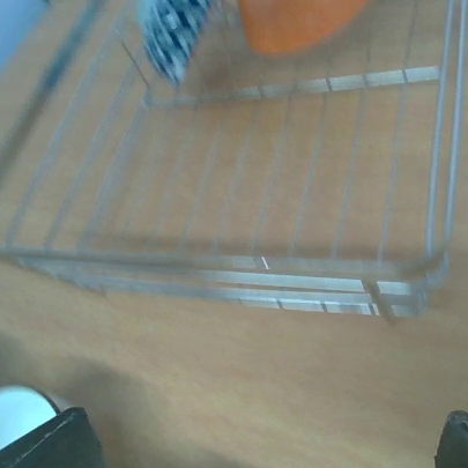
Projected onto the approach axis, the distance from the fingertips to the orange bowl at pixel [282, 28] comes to 306 mm.
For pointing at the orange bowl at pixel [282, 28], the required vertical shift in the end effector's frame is up.
